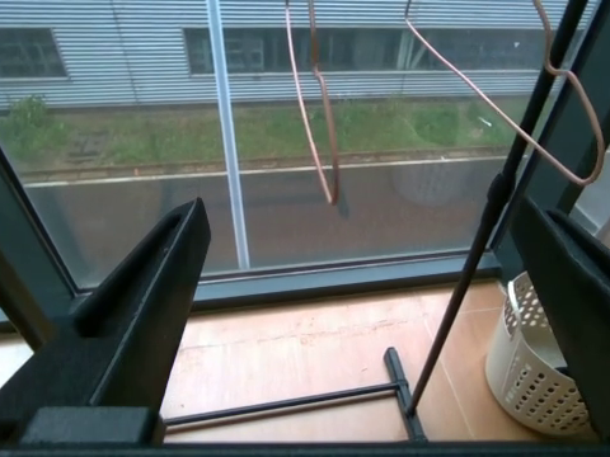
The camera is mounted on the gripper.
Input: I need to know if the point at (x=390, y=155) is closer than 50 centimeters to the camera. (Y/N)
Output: N
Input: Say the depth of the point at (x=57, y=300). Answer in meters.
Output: 1.24 meters
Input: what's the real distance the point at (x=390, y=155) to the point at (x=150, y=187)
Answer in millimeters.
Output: 657 millimeters
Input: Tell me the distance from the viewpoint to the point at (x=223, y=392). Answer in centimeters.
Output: 110 centimeters
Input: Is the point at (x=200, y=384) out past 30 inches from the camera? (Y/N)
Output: Y
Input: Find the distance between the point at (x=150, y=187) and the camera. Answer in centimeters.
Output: 114 centimeters
